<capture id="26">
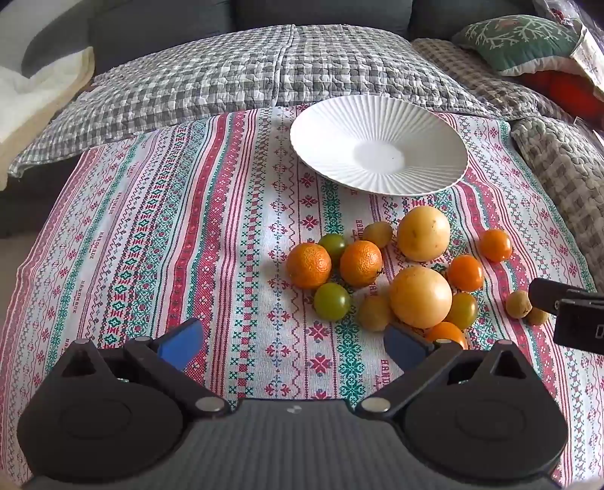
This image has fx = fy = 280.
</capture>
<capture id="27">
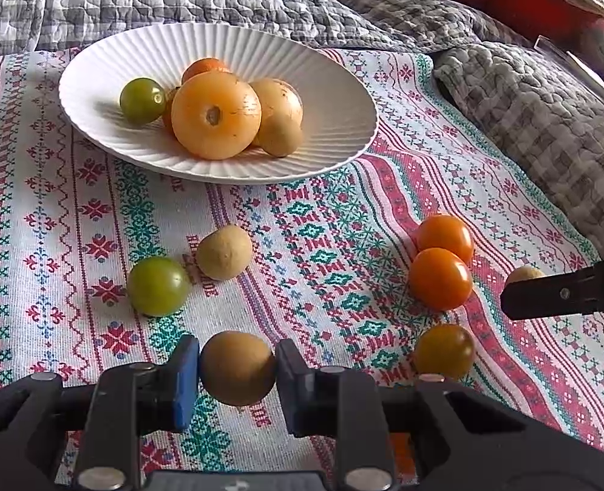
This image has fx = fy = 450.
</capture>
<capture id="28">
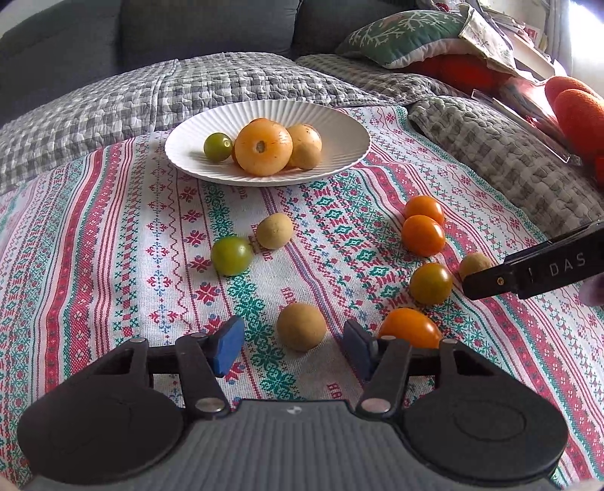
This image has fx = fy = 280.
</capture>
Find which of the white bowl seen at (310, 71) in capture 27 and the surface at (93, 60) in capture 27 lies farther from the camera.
The white bowl seen at (310, 71) in capture 27.
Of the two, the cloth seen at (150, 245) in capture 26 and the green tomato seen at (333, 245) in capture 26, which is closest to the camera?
The green tomato.
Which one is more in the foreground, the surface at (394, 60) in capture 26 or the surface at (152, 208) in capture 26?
The surface at (152, 208) in capture 26.
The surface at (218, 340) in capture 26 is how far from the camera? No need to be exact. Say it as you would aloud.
Eight inches.
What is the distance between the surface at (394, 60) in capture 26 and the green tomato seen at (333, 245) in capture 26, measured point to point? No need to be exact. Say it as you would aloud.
Seventeen inches.
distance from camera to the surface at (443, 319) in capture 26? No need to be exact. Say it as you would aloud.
Eight inches.
